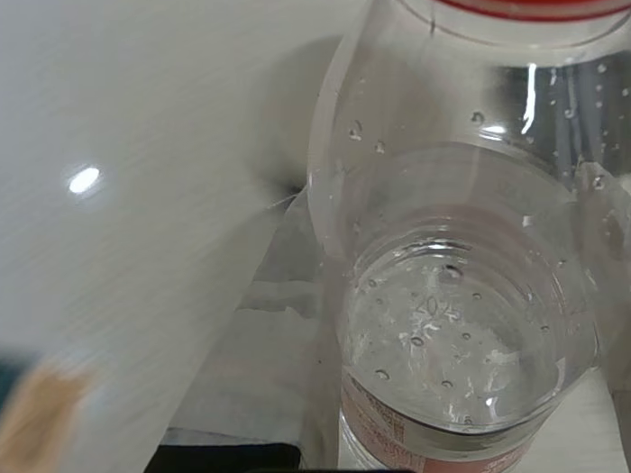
further back: the surface at 17,14 or the surface at 301,171:
the surface at 17,14
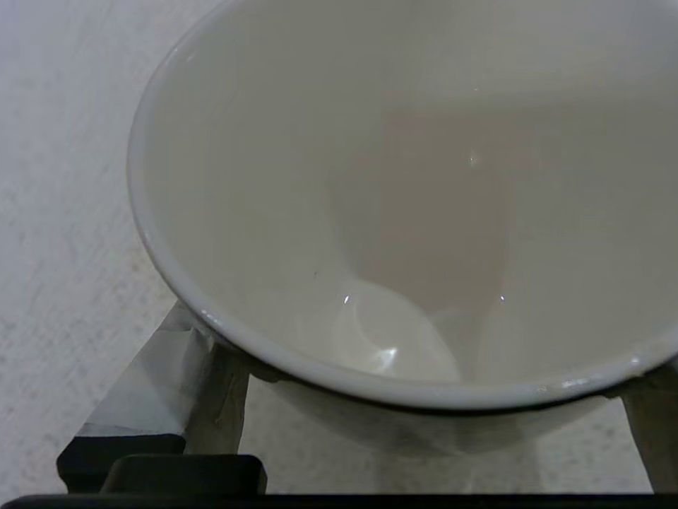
further back: the surface at 167,34 or the surface at 527,471:
the surface at 167,34
